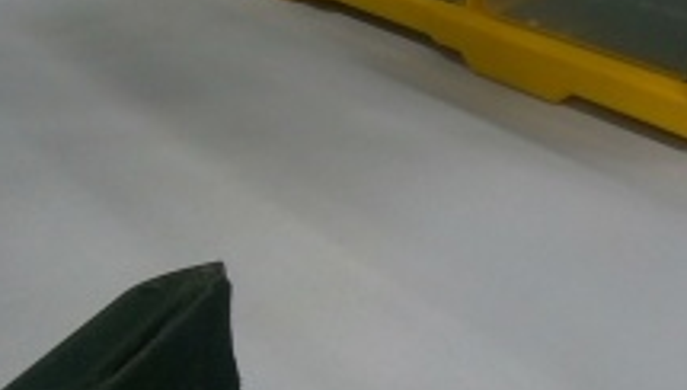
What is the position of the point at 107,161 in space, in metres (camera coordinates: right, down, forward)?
(-0.094, -0.013, 0.302)

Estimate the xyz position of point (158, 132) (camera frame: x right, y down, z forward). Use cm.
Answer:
(-7.7, -2.6, 31.7)

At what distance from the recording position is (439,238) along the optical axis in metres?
0.244

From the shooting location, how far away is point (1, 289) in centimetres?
24.1

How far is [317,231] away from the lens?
0.825ft

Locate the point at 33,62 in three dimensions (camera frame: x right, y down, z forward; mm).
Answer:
(-152, -65, 384)

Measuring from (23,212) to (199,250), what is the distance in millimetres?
73

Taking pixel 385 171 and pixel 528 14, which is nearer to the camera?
pixel 385 171

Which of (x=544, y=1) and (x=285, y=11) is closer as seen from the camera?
(x=544, y=1)

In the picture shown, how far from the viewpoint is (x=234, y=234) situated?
0.834 ft

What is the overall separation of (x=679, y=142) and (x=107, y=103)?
0.256 m

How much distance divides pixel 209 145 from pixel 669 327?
0.197 metres

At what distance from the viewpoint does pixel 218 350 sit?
8.8 cm

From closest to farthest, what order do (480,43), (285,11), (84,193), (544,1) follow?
1. (84,193)
2. (544,1)
3. (480,43)
4. (285,11)

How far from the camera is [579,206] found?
0.252 meters

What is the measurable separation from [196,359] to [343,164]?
0.675ft

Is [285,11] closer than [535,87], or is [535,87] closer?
[535,87]

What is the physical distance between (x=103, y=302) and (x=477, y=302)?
0.388 feet

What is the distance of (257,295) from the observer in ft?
0.745

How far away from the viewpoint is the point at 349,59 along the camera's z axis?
368 mm

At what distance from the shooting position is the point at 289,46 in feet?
1.261

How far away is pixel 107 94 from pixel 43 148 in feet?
0.158

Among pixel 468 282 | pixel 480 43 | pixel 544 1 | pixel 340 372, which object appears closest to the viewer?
pixel 340 372
